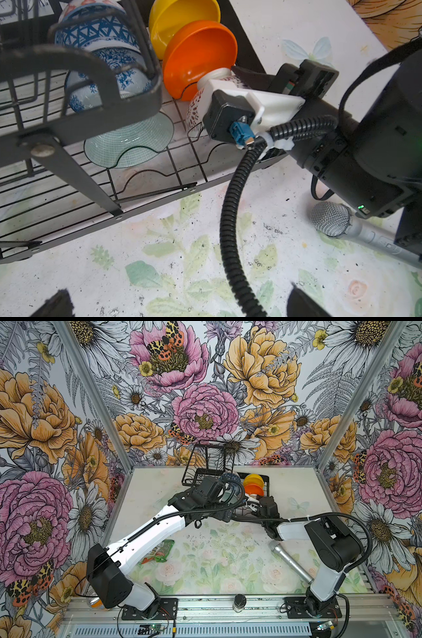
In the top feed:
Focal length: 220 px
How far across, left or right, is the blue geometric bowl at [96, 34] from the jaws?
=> left by 0.092 m
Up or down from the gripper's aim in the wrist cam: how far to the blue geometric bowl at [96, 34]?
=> up by 0.112 m
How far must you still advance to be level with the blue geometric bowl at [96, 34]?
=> roughly 0.230 m
